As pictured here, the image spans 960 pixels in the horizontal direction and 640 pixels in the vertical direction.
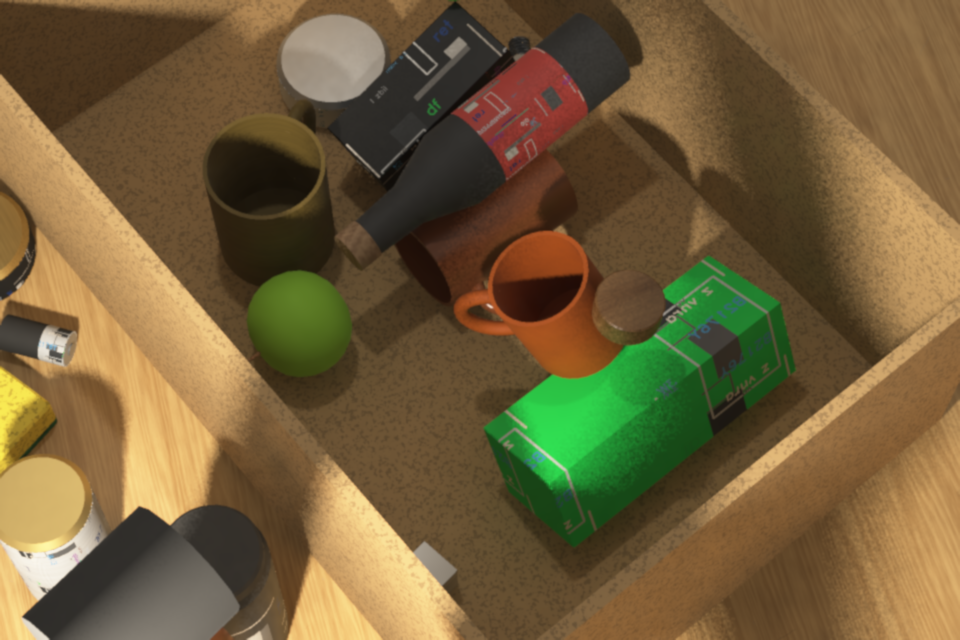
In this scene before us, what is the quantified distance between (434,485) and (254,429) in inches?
7.03

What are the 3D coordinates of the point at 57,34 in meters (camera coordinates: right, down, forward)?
(-0.299, -0.202, 1.471)

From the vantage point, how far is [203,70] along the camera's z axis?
158.0 centimetres

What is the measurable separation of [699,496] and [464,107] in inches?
12.26

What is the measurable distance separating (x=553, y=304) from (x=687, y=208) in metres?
0.17

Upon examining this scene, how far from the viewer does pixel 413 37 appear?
1.59 m

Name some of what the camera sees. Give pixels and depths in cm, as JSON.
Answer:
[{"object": "battery", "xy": [37, 340], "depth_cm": 145.6}]

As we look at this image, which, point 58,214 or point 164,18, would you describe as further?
point 164,18

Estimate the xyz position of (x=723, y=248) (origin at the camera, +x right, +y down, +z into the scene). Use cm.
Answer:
(17.7, -5.2, 151.1)

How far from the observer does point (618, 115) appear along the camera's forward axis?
1561mm

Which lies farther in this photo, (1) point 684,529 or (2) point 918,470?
(2) point 918,470

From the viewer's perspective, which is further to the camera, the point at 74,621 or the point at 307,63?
the point at 307,63

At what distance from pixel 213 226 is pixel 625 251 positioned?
302 mm

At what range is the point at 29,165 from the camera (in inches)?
54.49

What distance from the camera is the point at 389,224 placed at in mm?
1400

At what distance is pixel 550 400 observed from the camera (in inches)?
54.42

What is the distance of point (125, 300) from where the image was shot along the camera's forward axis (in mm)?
1400

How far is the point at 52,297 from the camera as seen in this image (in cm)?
149.9
